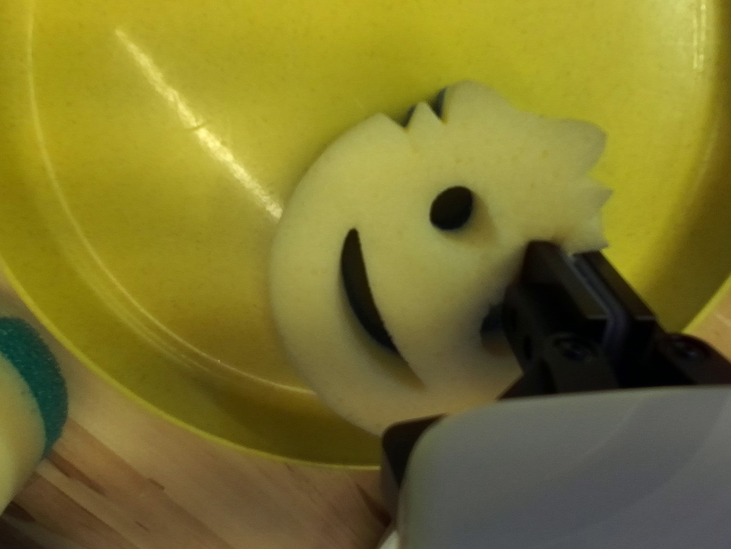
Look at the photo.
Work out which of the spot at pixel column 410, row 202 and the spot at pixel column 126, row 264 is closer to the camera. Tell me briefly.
Going with the spot at pixel column 410, row 202.
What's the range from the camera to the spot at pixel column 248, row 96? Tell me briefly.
Depth: 17.4 cm.
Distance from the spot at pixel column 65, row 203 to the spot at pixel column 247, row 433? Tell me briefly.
About 10.5 cm, straight-line.
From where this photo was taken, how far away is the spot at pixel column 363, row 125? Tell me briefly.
Approximately 15.8 cm.
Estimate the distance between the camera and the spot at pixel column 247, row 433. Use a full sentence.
The camera is 20.0 cm from the spot at pixel column 247, row 433.
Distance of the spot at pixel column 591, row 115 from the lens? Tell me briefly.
17.8 cm from the camera.
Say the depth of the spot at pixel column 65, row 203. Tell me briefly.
I'd say 18.4 cm.
